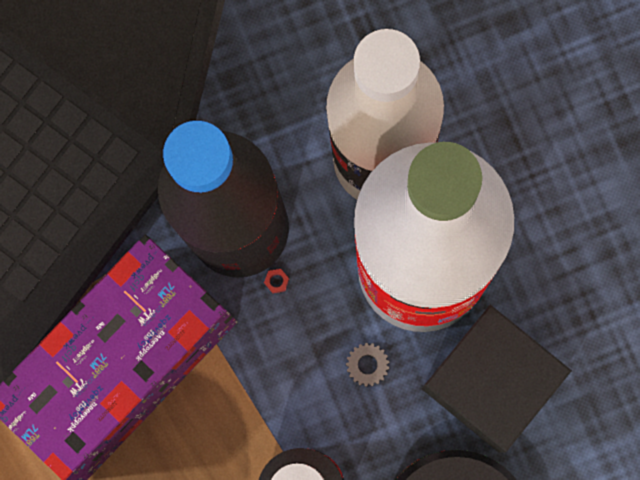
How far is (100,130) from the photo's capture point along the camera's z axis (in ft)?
3.094

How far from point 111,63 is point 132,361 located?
0.559 feet

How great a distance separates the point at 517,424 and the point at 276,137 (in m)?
0.227

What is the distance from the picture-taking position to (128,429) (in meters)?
0.906

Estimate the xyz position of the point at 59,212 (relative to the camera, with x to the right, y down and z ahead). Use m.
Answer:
(-0.154, -0.016, 0.938)

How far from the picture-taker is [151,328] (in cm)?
86.5

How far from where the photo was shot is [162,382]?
2.870ft

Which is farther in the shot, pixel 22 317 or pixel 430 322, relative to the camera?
pixel 22 317

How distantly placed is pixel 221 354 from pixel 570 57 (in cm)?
27.4

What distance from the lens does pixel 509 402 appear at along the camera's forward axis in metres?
0.869

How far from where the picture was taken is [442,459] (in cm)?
88.9

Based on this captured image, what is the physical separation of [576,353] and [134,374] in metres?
0.260

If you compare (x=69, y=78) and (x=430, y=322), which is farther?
(x=69, y=78)

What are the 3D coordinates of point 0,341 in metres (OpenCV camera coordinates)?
(-0.187, 0.059, 0.929)

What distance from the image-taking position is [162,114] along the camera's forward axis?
90.6cm

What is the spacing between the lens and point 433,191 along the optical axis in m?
0.641

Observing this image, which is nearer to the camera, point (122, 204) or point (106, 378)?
point (106, 378)
